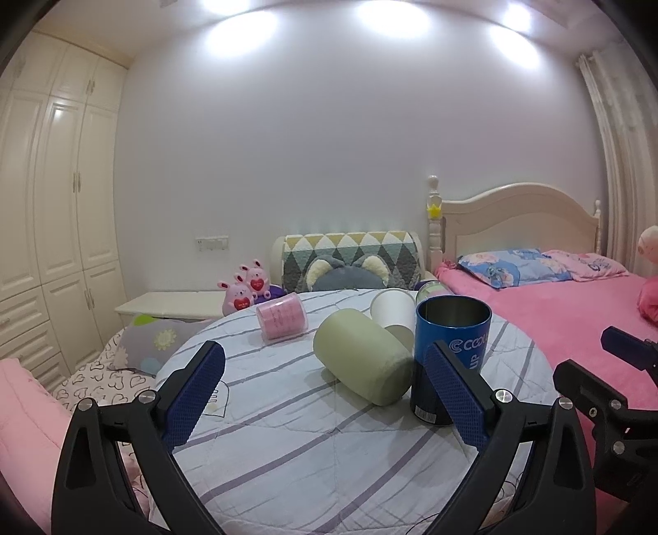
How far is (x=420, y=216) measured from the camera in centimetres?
129.5

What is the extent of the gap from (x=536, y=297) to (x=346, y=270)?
83.9 centimetres

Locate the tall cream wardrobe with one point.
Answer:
(54, 198)

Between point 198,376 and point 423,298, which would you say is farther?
point 423,298

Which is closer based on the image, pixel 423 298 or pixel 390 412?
pixel 390 412

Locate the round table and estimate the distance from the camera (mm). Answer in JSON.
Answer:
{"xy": [288, 412], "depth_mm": 221}

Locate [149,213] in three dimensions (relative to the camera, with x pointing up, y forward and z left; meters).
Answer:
(0.399, 1.435, 1.210)

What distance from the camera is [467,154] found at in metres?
1.184

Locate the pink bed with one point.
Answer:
[576,313]

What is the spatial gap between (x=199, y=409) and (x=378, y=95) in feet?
5.028

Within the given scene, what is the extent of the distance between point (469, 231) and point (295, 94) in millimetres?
1263

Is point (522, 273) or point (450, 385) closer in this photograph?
point (450, 385)

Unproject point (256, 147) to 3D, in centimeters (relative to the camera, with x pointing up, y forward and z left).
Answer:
(69.7, 128.5, 37.8)

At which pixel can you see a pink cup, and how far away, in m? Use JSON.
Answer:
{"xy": [282, 321], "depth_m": 0.376}

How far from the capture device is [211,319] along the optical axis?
1100 mm

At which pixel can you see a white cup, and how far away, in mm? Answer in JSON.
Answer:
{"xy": [393, 309], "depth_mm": 335}

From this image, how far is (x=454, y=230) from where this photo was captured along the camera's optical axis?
1.269 meters

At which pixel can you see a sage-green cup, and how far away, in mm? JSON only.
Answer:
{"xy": [362, 362], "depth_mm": 226}

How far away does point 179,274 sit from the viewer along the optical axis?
1.516 metres

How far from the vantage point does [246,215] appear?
4.532 ft

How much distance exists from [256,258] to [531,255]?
1.627 m

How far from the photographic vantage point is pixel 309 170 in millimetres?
1295

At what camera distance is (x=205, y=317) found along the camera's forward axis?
1130 mm
